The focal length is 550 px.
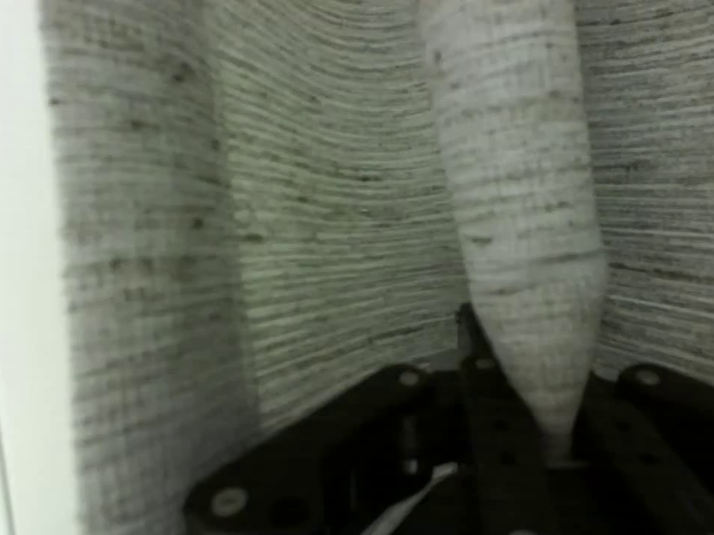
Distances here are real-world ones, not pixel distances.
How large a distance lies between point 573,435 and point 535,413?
0.01 m

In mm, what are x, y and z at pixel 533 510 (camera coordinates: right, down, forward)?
(24, 33, 74)

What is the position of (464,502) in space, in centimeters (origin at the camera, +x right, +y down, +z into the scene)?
(1.7, 3.8, 8.6)

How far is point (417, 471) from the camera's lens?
0.12 m

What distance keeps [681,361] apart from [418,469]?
3.43 inches

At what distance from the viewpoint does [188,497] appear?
0.287 feet

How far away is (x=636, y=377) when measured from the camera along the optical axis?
0.380 feet

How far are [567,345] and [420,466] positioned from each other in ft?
0.14

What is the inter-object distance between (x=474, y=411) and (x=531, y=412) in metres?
0.01

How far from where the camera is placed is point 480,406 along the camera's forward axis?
4.02 inches

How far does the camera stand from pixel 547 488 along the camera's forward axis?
3.08 inches

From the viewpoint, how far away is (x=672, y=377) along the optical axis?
116 mm

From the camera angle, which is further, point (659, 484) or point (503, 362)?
point (503, 362)

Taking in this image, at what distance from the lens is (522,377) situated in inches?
4.32

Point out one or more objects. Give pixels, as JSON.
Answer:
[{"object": "curtain", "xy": [354, 185]}]

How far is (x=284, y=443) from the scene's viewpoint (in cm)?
10.0
